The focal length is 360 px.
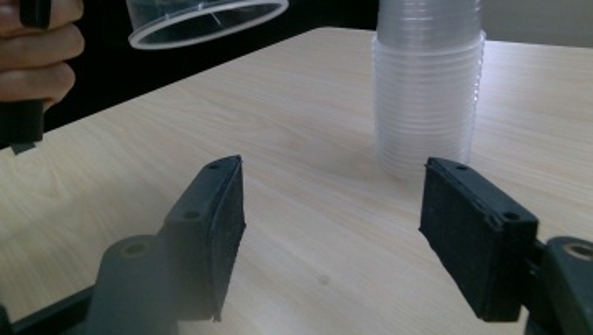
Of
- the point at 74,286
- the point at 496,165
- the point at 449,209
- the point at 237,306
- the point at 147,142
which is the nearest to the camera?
the point at 449,209

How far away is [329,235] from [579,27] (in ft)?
4.744

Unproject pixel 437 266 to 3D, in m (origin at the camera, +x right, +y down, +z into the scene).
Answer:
(0.076, 0.053, 0.191)

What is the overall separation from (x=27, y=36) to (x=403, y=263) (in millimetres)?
215

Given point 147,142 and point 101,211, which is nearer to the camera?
point 101,211

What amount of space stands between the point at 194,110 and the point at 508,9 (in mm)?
1403

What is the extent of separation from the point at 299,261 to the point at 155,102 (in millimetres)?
343

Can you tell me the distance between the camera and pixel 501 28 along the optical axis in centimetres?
137.5

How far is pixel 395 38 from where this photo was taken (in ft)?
0.711

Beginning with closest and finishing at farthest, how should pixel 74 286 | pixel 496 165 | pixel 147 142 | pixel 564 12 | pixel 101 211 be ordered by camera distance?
1. pixel 74 286
2. pixel 496 165
3. pixel 101 211
4. pixel 147 142
5. pixel 564 12

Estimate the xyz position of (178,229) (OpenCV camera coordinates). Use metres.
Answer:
(-0.023, 0.012, 0.069)

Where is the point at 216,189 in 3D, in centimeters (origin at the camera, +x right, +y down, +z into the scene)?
(-1.8, 0.5, 8.2)

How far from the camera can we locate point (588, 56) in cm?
39.1

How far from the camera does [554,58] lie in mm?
401

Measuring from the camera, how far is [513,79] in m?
0.371

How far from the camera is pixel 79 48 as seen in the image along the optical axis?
0.179 meters

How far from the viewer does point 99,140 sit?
389 mm

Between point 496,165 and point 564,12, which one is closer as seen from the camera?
point 496,165

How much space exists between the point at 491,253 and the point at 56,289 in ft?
0.794

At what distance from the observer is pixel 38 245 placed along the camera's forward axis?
0.255 metres

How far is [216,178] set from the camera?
0.087m

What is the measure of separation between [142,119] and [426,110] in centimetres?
33.1

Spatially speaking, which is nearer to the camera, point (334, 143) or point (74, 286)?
point (74, 286)
